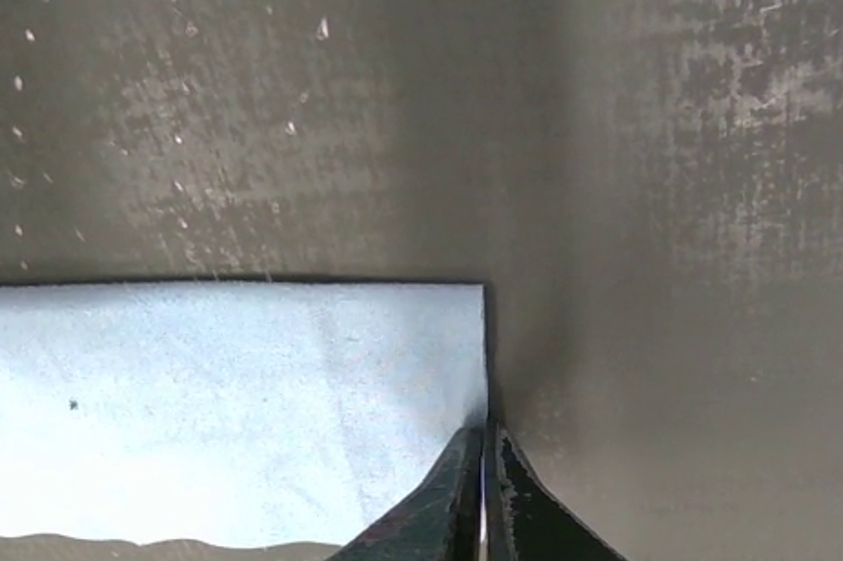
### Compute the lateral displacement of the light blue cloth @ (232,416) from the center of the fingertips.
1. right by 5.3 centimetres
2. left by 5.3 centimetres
2. left by 5.3 centimetres

